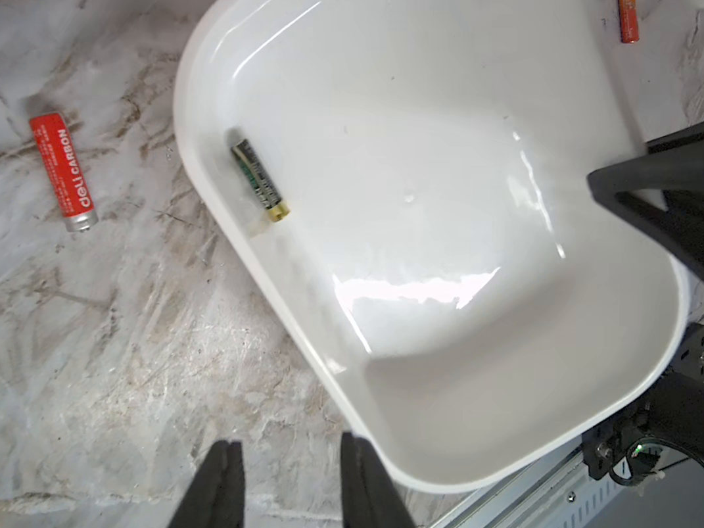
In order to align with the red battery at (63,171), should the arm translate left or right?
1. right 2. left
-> 2.
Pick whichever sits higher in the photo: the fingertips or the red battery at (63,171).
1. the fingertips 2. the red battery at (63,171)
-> 2.
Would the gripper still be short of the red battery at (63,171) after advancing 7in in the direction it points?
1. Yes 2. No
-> 2.
